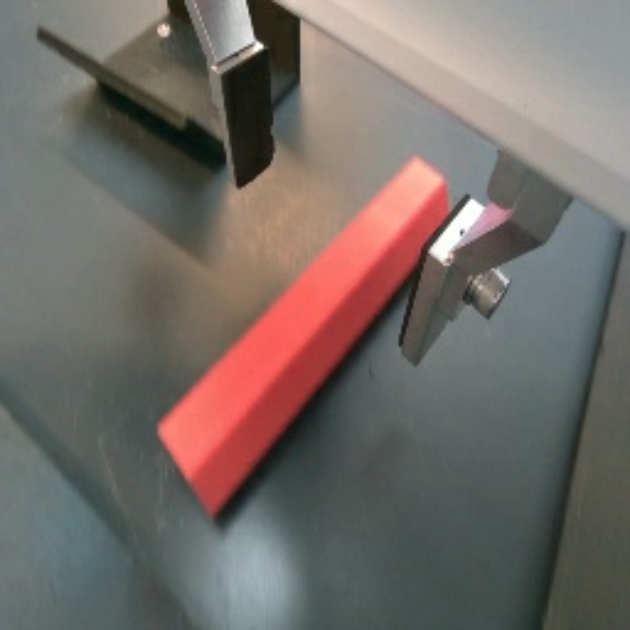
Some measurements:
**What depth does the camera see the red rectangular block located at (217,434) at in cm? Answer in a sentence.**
The red rectangular block located at (217,434) sits 12.8 centimeters from the camera.

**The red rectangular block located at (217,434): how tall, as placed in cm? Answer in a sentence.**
The red rectangular block located at (217,434) stands 2.9 centimeters high.

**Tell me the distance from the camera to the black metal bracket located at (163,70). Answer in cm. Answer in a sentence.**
The camera's distance to the black metal bracket located at (163,70) comes out to 26.1 centimeters.

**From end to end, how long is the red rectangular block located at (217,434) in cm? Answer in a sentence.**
The object referred to as the red rectangular block located at (217,434) is roughly 14.6 centimeters long.

